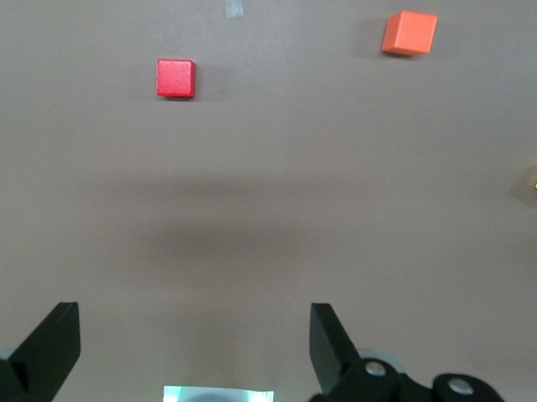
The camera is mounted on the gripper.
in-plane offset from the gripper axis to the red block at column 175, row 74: 5 centimetres left; 15 centimetres up
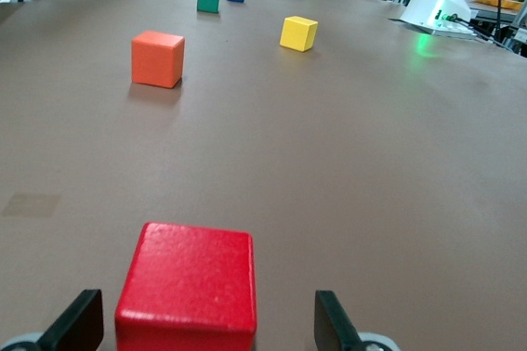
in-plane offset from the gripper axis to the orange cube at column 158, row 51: 7 centimetres left; 16 centimetres up
